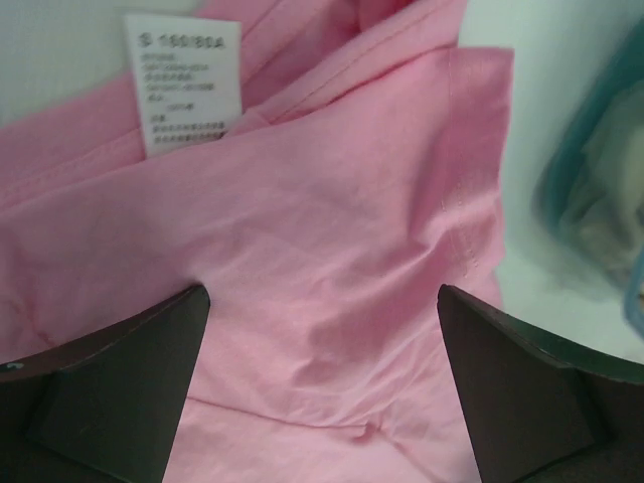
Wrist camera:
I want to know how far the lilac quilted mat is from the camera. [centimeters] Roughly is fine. not in view
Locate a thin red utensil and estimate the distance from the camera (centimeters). not in this picture
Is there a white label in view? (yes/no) yes
